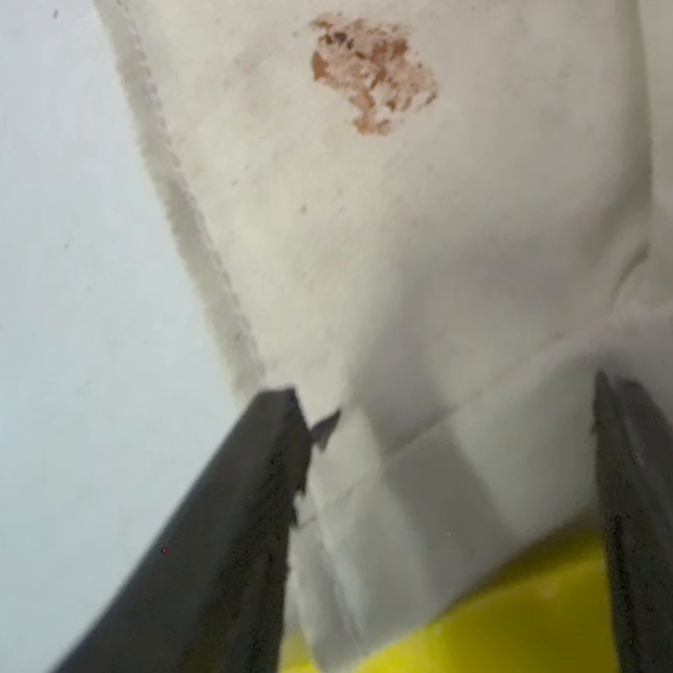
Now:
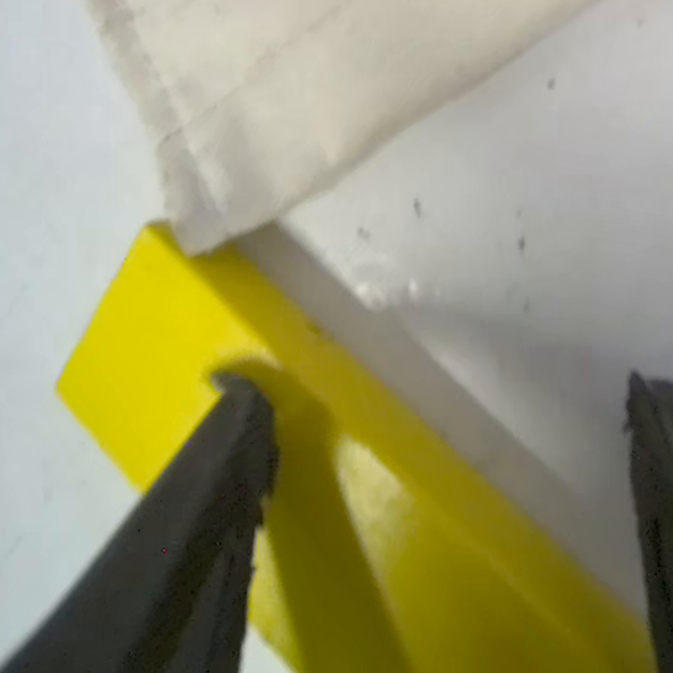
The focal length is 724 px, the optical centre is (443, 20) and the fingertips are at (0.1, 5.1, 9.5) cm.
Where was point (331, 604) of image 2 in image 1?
out of view
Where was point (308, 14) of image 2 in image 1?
[446, 396]
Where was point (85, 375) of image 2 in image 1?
out of view
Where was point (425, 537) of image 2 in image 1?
out of view
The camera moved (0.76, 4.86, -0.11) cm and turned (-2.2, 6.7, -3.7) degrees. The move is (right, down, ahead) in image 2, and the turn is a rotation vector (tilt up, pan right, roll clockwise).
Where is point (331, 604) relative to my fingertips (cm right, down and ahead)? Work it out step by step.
Same point in image 1: out of view, so can't triangulate
Estimated depth ≈ 9.4 cm
Right of the camera ≈ -1.5 cm
Down from the camera ≈ 7.1 cm
Offset = (right, down, depth) − fingertips = (-1.5, 7.1, 9.4) − (0.1, 5.1, 9.5) = (-1.6, 2.0, -0.1) cm
Between the fingers? maybe
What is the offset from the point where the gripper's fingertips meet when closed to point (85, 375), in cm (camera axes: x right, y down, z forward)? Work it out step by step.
Same point in image 1: out of view, so can't triangulate
Estimated depth ≈ 11.0 cm
Right of the camera ≈ -5.4 cm
Down from the camera ≈ 5.0 cm
Offset = (right, down, depth) − fingertips = (-5.4, 5.0, 11.0) − (0.1, 5.1, 9.5) = (-5.5, -0.1, 1.5) cm
Between the fingers? no
